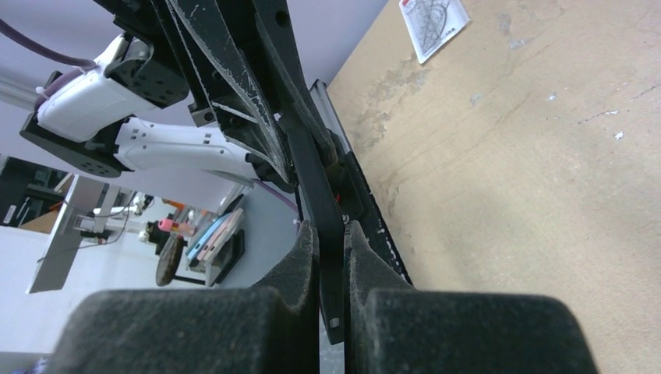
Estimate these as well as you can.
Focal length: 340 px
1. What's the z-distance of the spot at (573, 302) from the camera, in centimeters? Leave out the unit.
25.1
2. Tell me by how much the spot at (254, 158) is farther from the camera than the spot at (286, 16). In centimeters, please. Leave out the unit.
26.1
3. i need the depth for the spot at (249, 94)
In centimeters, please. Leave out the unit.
16.7
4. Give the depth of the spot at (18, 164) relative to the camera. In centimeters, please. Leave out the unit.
94.8
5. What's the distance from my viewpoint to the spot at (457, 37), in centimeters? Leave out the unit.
43.7
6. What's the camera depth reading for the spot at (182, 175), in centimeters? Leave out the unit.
91.8
